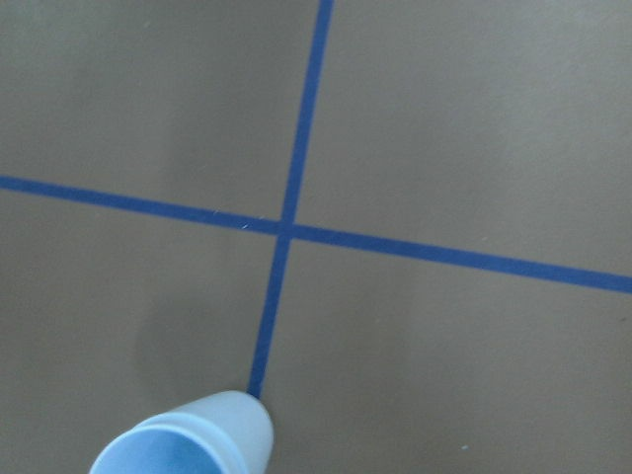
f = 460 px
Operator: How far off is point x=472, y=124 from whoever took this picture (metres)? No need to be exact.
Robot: Maybe 0.29 m.
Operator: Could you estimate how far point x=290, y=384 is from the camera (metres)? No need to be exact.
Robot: Roughly 0.30 m.
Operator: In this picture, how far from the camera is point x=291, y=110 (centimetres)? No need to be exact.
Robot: Around 31 cm.
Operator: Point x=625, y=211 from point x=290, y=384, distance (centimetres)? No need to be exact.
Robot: Roughly 23 cm in a straight line.
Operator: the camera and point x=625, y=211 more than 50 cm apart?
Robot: nope
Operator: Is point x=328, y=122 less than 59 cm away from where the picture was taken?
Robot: yep
